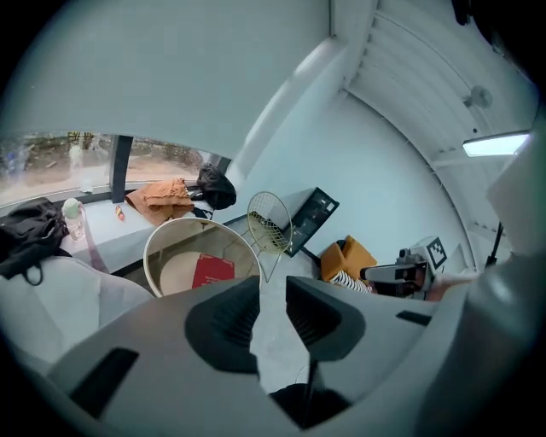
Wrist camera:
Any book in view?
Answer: yes
